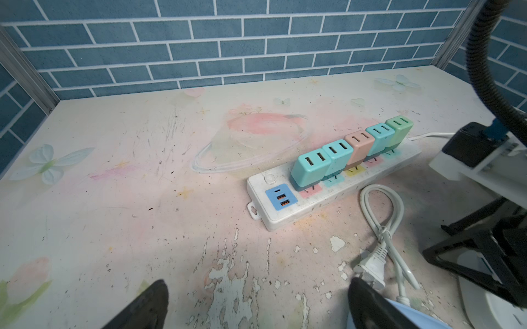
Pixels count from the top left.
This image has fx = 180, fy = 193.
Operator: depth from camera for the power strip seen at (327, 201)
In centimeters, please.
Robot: 26.7 centimetres
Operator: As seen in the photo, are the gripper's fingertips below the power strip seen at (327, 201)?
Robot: yes
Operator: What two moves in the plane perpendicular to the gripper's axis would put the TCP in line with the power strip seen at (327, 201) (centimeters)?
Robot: 10.6 centimetres right, then 5.8 centimetres down
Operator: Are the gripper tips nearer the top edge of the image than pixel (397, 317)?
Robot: yes
